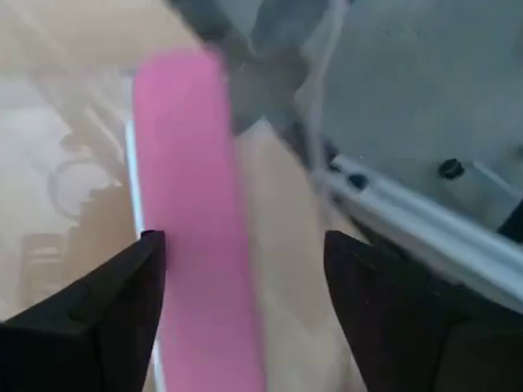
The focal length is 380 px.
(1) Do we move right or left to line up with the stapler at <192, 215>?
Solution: left
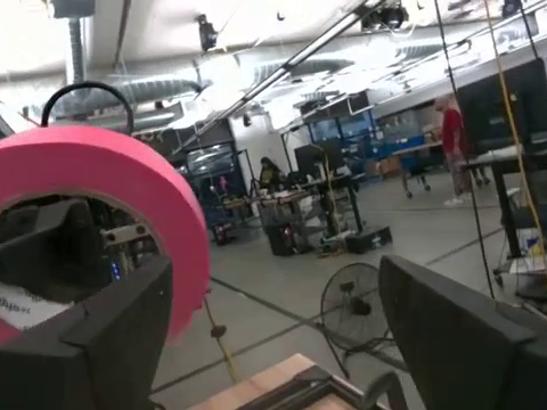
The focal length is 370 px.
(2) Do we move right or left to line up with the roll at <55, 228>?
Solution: left
